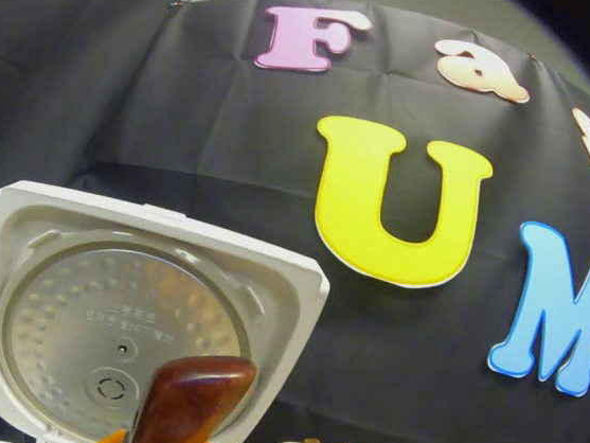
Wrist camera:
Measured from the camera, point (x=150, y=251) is 6.5 inches away.
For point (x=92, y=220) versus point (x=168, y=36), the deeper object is point (x=168, y=36).
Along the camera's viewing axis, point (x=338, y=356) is 19.6 inches out.
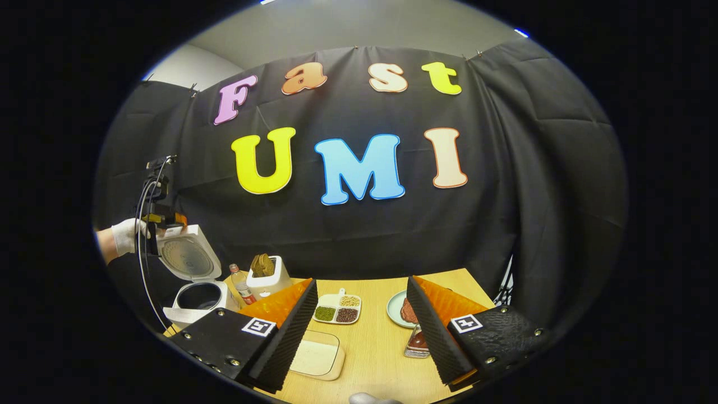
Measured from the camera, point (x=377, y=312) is 18.6 inches away.
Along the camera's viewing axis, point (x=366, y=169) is 27.7 inches out.
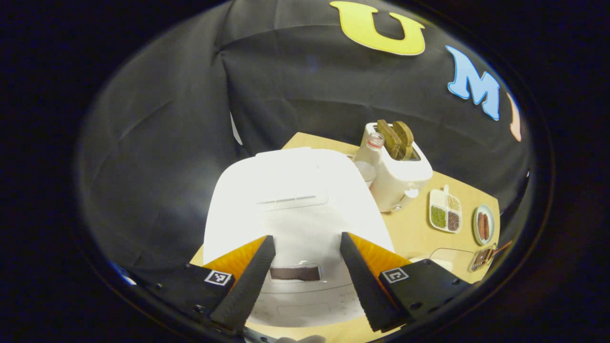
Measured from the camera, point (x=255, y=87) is 16.3 inches away.
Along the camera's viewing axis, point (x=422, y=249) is 11.9 inches out.
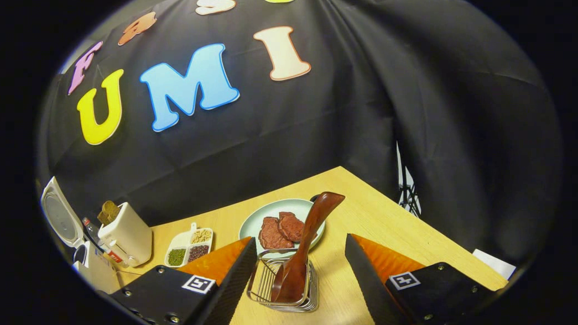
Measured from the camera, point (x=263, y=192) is 25.3 inches away.
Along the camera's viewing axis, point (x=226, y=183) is 23.7 inches out.
